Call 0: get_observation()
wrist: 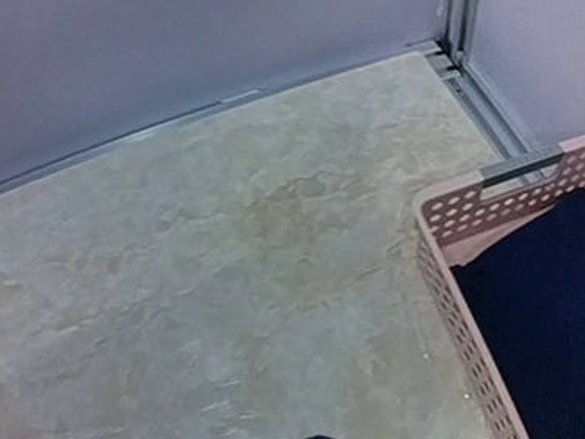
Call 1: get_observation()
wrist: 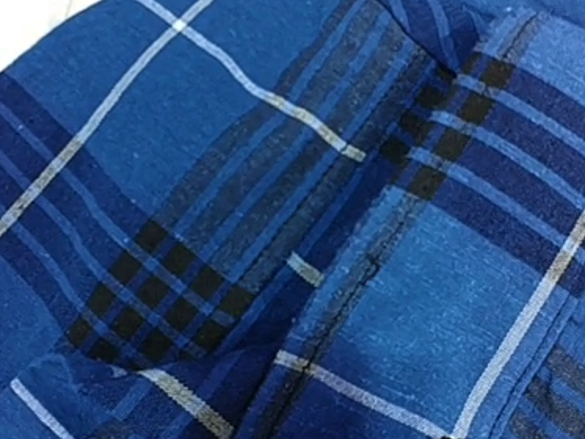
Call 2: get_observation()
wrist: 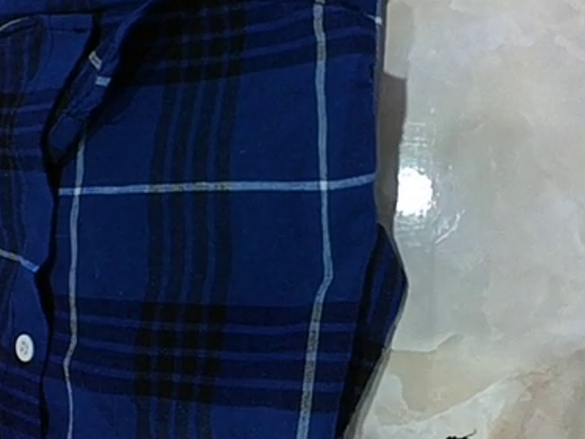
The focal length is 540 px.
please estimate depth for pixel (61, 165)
I'd say 21.5 cm.

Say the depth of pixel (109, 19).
It's 21.2 cm away.

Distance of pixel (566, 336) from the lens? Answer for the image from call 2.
17.7 cm from the camera.

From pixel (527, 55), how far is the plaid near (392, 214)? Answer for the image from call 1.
Estimated: 4.9 cm.

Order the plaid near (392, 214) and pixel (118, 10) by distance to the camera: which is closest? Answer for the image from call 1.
The plaid near (392, 214), it seems.

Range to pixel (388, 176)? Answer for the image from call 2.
20.9 cm, roughly.

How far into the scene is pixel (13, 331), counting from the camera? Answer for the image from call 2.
Its depth is about 22.4 cm.

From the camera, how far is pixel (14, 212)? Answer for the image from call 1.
Around 13.5 cm.

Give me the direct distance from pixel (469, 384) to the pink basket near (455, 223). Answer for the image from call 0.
My estimate is 13.3 cm.

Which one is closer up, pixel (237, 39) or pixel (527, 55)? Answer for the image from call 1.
pixel (527, 55)

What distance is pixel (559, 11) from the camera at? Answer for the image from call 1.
13.2 cm from the camera.

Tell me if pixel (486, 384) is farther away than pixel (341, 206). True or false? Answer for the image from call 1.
False.

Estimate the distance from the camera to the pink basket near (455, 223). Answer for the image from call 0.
The pink basket near (455, 223) sits about 43.0 cm away.

